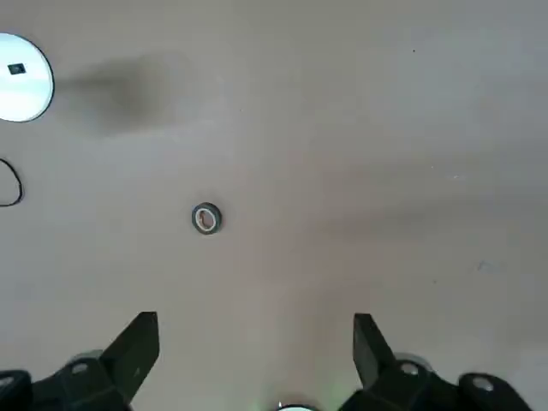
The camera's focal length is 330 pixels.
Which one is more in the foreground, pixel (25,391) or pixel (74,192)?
Pixel (25,391).
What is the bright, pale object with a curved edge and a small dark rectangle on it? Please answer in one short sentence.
It is a pale, rounded, disc-like object with a dark rim, cut off by the photo's left edge.
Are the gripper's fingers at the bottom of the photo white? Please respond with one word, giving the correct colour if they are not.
Black.
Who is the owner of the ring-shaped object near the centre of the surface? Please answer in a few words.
The photo cannot show that.
